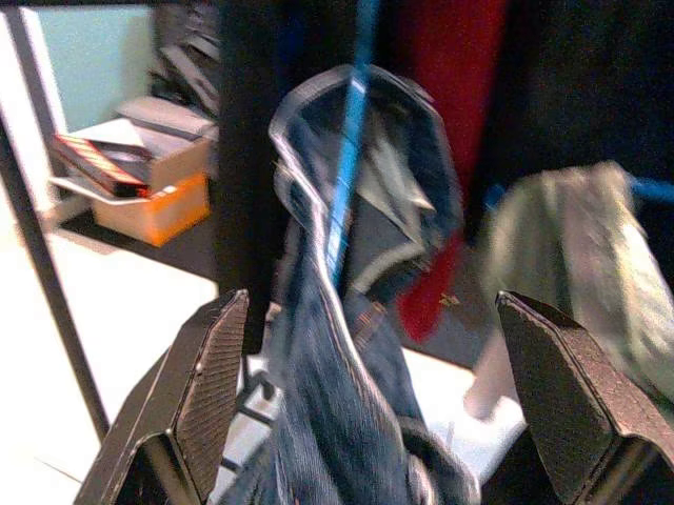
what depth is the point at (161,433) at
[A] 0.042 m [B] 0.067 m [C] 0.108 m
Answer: [B] 0.067 m
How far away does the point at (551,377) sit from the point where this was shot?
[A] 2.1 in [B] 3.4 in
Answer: [B] 3.4 in
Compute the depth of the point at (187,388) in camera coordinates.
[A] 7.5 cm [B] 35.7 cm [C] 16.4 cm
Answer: [A] 7.5 cm
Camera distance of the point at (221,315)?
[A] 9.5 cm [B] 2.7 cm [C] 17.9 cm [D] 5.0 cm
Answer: [A] 9.5 cm
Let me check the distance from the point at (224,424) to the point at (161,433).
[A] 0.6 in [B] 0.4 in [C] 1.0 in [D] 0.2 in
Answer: [C] 1.0 in
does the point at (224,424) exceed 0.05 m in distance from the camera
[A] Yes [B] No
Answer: [A] Yes
